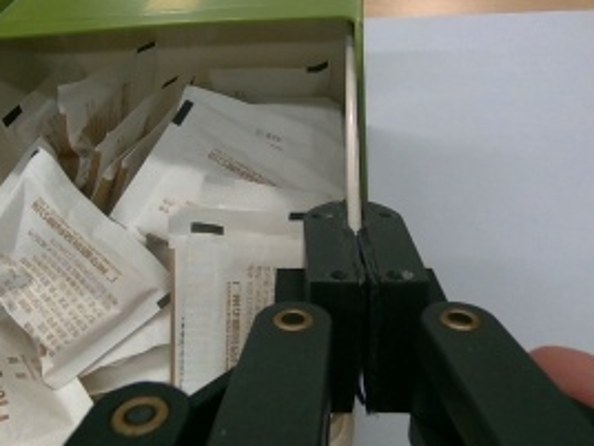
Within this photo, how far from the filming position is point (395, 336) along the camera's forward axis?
0.077 m

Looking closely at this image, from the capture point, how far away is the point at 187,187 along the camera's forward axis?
0.544ft

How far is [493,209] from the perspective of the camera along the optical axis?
244 millimetres

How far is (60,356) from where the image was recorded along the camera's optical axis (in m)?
0.144

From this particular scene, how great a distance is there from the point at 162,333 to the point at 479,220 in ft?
0.543

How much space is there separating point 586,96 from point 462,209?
0.129 metres

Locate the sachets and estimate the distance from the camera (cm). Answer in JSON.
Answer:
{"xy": [63, 258], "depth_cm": 15.0}

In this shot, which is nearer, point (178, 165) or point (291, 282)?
point (291, 282)

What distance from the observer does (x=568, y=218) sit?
23.5 centimetres

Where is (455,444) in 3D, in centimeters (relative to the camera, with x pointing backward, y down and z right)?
(-6.6, 3.1, 2.2)

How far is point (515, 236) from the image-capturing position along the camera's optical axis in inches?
9.13

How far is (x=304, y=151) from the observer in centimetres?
17.8

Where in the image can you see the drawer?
[353, 112]

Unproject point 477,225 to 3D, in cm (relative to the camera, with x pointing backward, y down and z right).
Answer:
(-23.9, 0.1, 9.1)

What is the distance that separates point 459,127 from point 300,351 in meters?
0.257

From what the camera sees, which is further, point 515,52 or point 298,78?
point 515,52

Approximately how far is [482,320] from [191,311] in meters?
0.077

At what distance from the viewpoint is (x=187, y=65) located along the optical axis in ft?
0.655

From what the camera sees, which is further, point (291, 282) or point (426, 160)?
point (426, 160)
